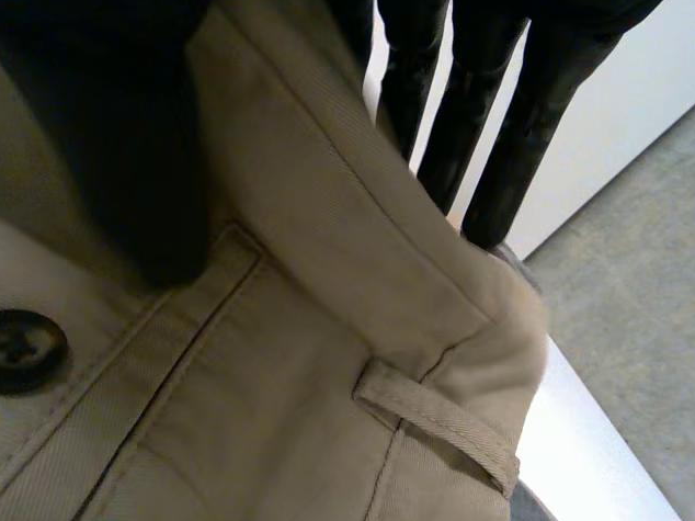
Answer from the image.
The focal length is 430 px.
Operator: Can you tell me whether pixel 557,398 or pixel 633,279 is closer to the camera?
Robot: pixel 557,398
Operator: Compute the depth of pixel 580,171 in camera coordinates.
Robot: approx. 669 mm
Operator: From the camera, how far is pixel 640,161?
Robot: approx. 682 mm
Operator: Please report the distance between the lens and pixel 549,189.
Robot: approx. 678 mm
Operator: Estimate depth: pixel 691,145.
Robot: approx. 630 mm
